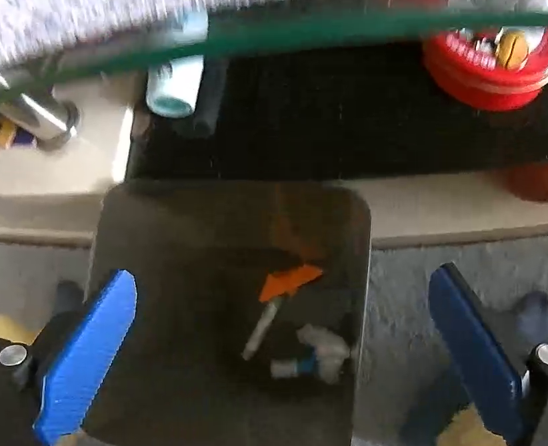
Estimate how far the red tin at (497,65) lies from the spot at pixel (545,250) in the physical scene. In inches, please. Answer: Best guess: 11.4 inches.
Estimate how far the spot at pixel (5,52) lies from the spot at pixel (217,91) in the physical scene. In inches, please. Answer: Best guess: 7.5 inches.
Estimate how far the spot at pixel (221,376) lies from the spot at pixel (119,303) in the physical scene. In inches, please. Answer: Best guess: 5.9 inches.
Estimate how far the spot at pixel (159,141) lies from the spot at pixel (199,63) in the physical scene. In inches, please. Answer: Best guess: 2.7 inches.
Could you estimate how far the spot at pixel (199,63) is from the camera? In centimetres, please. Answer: That's 29.1 centimetres.
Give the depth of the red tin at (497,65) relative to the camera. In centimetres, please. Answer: The red tin at (497,65) sits about 20.9 centimetres away.
